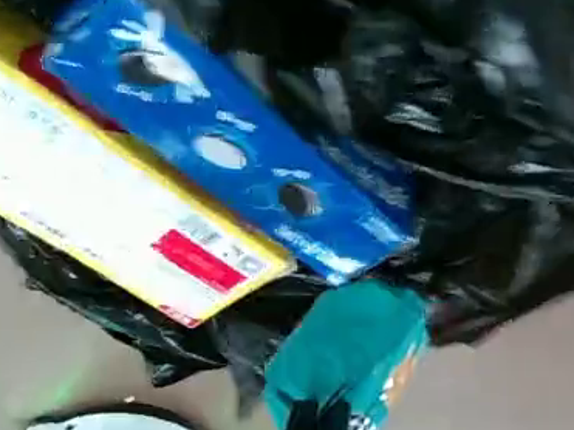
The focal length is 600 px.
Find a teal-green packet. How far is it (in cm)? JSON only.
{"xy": [339, 350], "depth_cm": 16.9}
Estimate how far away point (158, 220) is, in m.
0.321
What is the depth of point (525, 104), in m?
0.202
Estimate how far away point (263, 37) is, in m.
0.174
